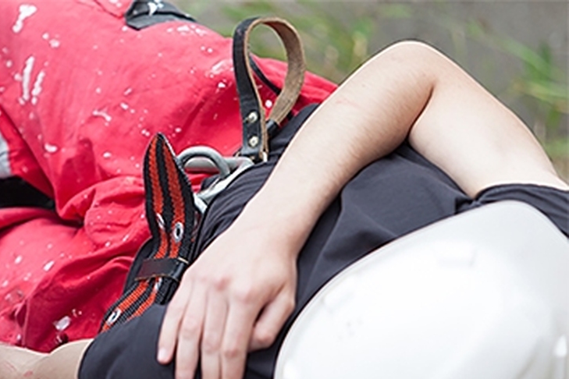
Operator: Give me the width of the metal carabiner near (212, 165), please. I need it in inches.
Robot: About 2.9 inches.
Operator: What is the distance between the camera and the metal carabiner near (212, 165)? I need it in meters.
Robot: About 2.160 meters.
